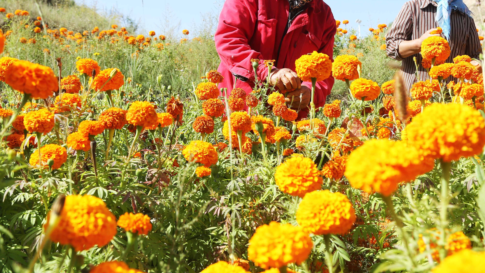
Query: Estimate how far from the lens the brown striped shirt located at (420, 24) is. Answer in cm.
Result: 220.9cm
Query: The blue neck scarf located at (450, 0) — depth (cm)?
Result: 215.2cm
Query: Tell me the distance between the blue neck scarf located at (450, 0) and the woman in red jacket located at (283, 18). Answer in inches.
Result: 30.7in
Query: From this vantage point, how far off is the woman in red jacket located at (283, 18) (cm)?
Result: 202.7cm
